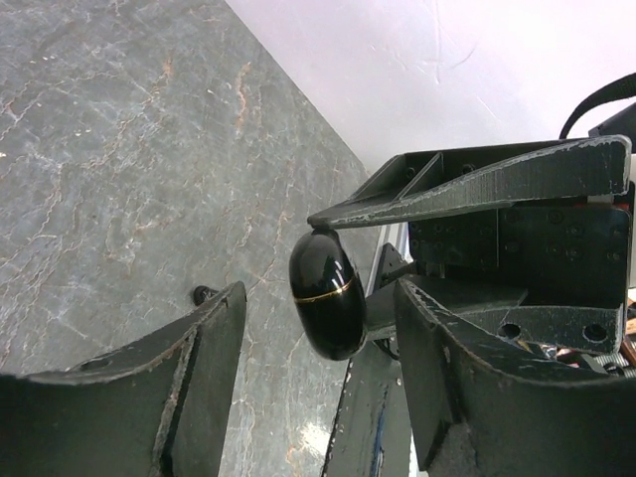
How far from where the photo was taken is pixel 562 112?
0.660 meters

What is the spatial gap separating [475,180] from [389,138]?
61.7 centimetres

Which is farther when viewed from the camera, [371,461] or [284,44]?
[284,44]

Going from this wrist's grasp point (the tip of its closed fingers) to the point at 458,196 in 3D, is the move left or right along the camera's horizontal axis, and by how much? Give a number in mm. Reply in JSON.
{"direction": "right", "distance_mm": 55}

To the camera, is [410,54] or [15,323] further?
[410,54]

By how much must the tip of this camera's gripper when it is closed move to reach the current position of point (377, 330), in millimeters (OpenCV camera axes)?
(24, 19, 14)

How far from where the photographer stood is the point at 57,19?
1.179 feet

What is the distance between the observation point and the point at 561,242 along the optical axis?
0.170m

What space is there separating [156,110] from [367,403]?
382 millimetres

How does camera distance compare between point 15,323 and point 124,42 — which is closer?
point 15,323

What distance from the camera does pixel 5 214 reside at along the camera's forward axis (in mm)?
251

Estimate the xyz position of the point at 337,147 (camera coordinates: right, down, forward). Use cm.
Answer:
(2.4, -16.4, 69.0)

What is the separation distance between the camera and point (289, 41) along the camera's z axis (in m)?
0.682

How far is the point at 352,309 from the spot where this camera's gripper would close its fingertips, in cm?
2.3

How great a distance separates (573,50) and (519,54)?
7.9 centimetres

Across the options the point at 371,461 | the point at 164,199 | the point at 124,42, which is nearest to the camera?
the point at 164,199

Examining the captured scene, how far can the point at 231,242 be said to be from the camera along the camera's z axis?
1.276ft

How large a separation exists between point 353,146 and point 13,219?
23.69 inches

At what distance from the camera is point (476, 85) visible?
664mm

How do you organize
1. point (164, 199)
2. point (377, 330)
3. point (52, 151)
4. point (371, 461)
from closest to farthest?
point (377, 330) < point (52, 151) < point (164, 199) < point (371, 461)

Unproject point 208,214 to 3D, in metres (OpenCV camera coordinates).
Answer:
(-0.114, -0.026, 0.384)

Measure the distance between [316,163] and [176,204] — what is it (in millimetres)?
286

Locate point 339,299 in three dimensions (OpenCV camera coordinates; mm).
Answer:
(5, 19, 126)

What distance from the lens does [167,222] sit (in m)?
0.343

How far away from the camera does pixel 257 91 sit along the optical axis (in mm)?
574

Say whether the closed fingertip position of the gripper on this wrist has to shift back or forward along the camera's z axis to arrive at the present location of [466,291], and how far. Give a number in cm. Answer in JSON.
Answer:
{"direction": "forward", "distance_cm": 3.5}

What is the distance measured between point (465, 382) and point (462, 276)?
0.475ft
